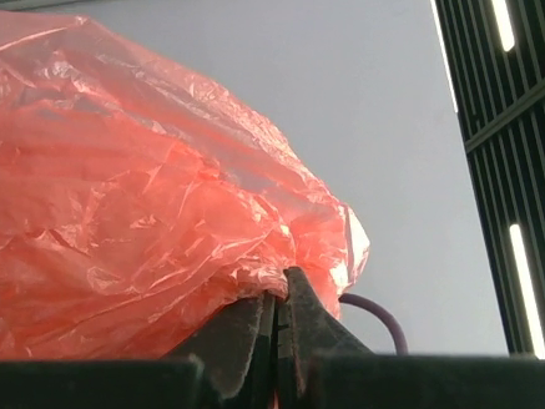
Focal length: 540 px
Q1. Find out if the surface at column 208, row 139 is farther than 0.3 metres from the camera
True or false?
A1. False

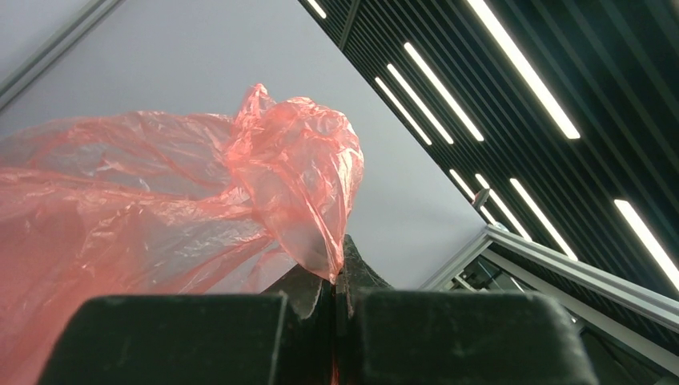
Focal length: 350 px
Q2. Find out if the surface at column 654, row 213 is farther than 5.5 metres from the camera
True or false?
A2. False

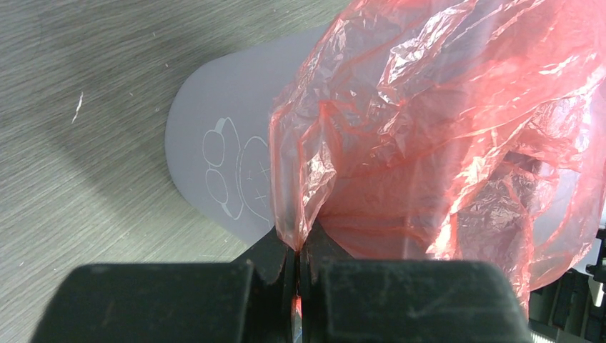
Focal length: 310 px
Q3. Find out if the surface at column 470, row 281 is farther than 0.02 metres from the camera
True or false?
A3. True

